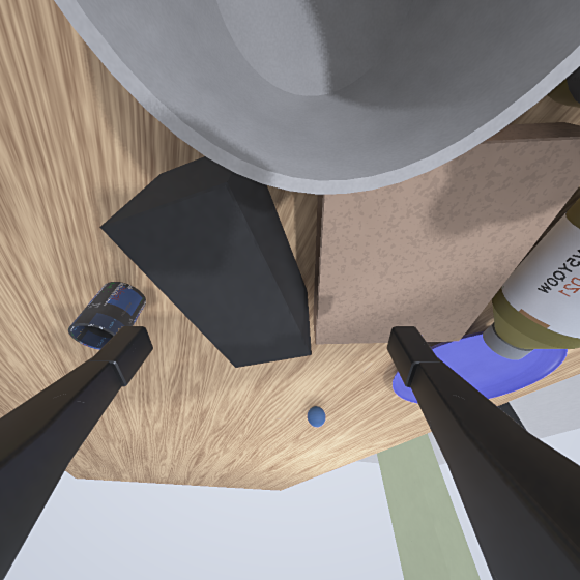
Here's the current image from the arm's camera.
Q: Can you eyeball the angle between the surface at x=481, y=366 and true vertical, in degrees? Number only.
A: 90
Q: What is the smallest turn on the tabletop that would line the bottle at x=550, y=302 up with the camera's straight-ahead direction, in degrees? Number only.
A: 3
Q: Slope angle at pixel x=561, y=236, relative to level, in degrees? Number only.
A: 76
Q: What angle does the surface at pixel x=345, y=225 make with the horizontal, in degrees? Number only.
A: 0
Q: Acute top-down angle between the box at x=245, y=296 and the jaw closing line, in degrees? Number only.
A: 72
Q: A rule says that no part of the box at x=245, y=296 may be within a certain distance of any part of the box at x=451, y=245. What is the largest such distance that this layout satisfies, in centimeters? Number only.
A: 0.6
